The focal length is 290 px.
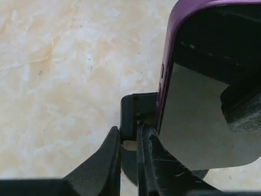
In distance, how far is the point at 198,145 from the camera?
16.7 cm

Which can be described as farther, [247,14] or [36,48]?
[36,48]

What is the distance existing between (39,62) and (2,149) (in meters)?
0.12

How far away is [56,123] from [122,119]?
235 mm

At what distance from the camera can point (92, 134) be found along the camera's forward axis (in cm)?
34.9

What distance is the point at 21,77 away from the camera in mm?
376

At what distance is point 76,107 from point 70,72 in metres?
0.05

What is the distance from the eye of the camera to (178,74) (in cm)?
10.4

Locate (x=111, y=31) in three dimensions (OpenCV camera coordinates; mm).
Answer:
(-27, -92, 402)

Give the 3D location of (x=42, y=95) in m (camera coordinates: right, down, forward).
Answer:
(-0.111, -0.004, 0.367)

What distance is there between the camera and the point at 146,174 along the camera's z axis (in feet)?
0.31

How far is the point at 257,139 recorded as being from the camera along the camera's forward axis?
6.59 inches

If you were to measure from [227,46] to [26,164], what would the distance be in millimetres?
304

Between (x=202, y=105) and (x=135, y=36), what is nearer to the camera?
(x=202, y=105)

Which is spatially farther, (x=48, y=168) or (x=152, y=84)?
(x=152, y=84)

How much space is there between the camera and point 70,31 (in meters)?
0.40

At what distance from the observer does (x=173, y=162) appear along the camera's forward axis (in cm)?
9.7
